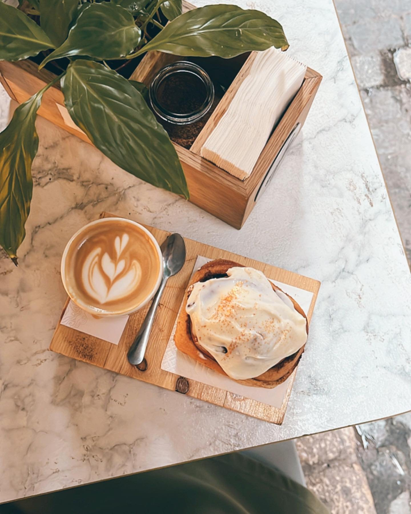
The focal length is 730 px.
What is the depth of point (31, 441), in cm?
70.5
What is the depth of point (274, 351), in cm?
65.9
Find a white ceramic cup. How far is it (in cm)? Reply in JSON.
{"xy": [97, 308], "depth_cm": 67.9}
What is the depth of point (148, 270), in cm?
69.0
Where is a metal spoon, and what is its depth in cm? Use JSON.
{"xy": [169, 269], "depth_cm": 71.4}
